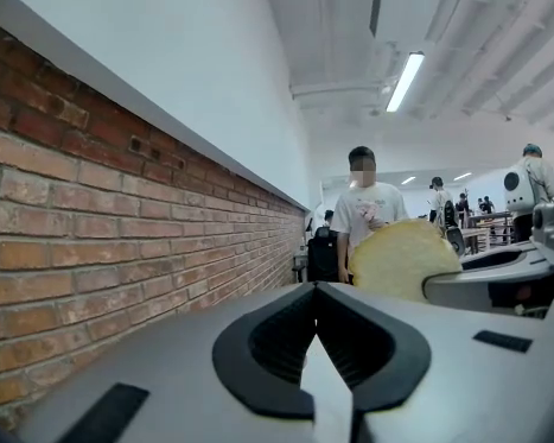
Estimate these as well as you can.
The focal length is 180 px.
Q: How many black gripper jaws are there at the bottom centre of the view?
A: There are two black gripper jaws.
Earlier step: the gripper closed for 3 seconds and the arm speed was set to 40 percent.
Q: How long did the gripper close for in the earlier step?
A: The gripper closed for 3 seconds.
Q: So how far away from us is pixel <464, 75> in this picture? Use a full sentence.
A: The range from the camera to pixel <464, 75> is 4.3 ft.
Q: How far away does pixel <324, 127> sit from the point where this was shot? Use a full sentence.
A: The estimated depth of pixel <324, 127> from the camera is 10.6 ft.
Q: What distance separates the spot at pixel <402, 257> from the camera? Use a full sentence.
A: In camera coordinates, the spot at pixel <402, 257> has a depth of 0.5 ft.
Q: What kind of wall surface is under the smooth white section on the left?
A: Red-brown brickwork
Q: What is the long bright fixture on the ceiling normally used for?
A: Lighting the room
